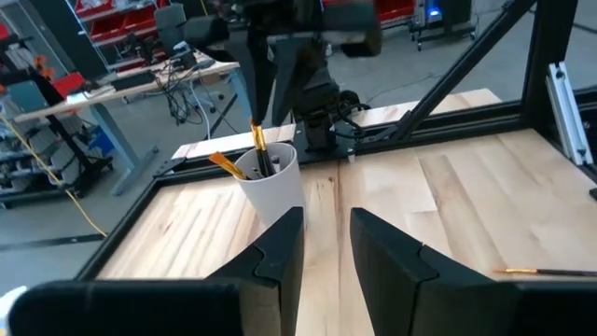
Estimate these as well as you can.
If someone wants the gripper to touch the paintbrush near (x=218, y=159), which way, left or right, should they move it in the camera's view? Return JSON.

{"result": "left"}

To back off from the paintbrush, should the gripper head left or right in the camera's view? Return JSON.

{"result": "right"}

